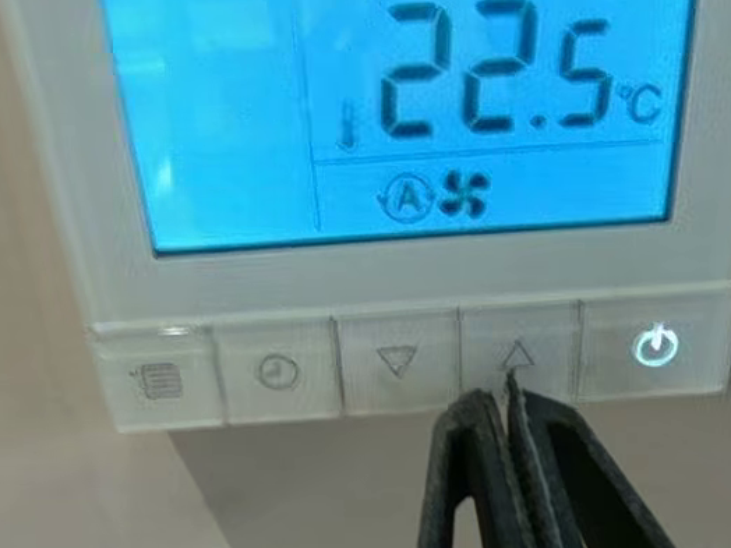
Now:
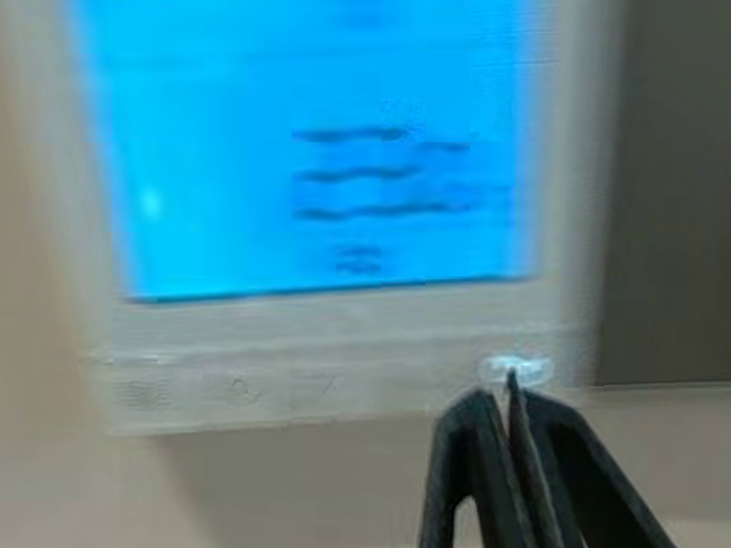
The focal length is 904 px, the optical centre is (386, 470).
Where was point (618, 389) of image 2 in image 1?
out of view
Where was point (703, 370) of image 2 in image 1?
out of view
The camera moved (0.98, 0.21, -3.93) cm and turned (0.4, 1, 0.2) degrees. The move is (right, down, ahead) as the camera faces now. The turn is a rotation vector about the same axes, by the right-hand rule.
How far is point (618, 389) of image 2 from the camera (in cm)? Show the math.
In image 1: out of view, so can't triangulate
Depth ≈ 16.3 cm
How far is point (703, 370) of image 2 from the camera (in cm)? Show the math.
In image 1: out of view, so can't triangulate
Depth ≈ 16.1 cm
